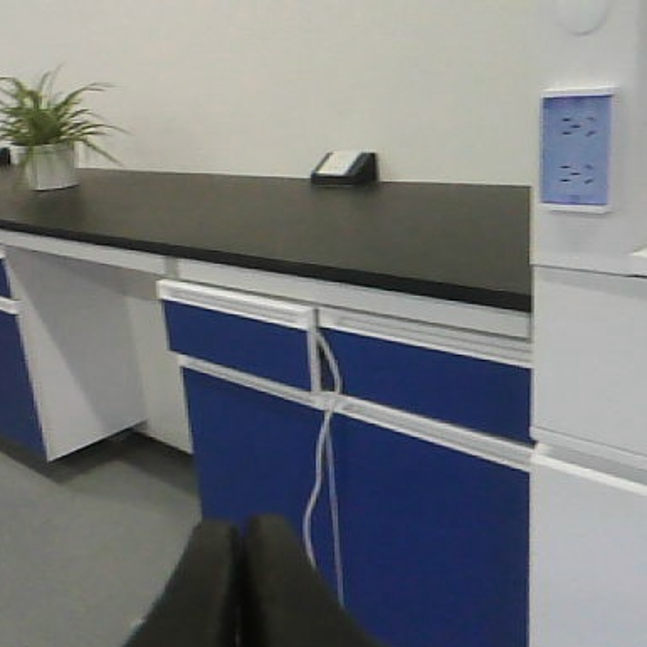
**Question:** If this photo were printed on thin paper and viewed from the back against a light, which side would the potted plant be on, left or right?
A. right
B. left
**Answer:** A. right

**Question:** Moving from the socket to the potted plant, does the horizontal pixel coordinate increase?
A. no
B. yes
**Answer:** A. no

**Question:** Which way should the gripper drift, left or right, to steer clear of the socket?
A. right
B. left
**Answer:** B. left

